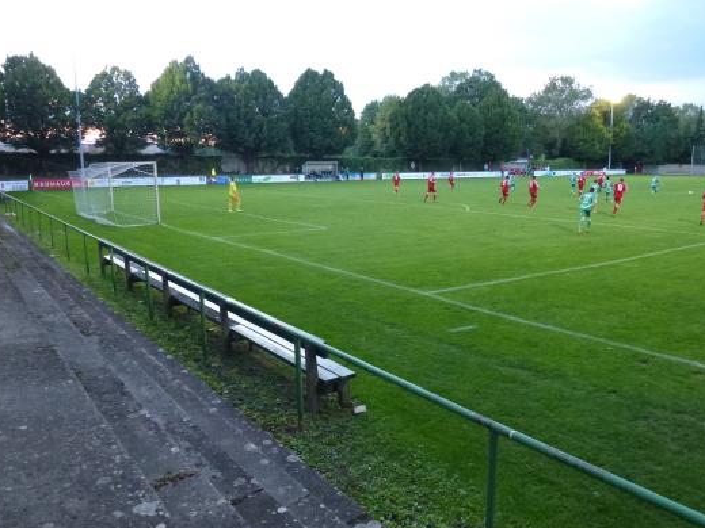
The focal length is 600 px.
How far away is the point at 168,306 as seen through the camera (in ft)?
34.9

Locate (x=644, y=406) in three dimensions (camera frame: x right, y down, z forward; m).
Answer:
(3.43, 1.68, 6.99)

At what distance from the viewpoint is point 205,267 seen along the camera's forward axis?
16.0 meters

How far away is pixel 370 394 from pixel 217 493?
2.71 meters

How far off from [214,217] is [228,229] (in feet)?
16.9

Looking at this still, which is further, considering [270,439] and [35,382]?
[35,382]

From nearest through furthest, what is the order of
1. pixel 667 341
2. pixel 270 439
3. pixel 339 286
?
pixel 270 439
pixel 667 341
pixel 339 286

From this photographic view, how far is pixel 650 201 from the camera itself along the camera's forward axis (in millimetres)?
38647

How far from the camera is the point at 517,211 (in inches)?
1202

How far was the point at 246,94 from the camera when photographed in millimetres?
75622

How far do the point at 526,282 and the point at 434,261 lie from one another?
10.5 feet

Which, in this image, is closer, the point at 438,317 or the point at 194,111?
the point at 438,317

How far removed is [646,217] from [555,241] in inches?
421

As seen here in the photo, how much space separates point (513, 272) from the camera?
1482 centimetres

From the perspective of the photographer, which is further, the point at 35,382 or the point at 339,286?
the point at 339,286

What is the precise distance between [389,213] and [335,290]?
58.1ft

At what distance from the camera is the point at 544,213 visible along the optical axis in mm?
29873

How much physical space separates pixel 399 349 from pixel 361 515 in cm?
422

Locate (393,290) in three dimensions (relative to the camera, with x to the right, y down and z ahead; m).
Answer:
(0.90, 0.58, 12.98)

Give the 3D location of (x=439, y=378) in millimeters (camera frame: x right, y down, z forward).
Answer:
(1149, 1507, 7808)

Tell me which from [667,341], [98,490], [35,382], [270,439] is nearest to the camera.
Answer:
[98,490]

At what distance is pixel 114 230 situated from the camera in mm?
24099

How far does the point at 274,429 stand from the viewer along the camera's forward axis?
6441mm
